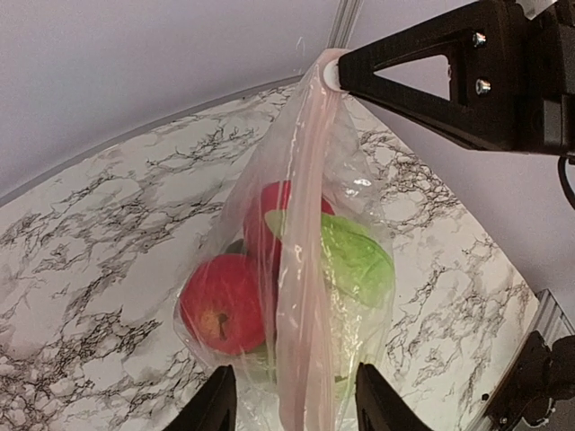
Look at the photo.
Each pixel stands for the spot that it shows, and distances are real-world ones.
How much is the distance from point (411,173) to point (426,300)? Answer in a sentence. The segment joining point (411,173) and point (426,300) has a length of 25.2 cm.
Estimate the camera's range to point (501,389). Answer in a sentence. The image puts point (501,389) at a depth of 35.3 cm.
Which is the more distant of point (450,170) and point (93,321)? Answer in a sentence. Between point (450,170) and point (93,321), the one lying at greater depth is point (450,170).
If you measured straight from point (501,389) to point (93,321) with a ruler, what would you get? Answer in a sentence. The distance from point (501,389) to point (93,321) is 60.5 cm.
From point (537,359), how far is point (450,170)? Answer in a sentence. The actual distance between point (537,359) and point (450,170) is close to 40.6 cm.
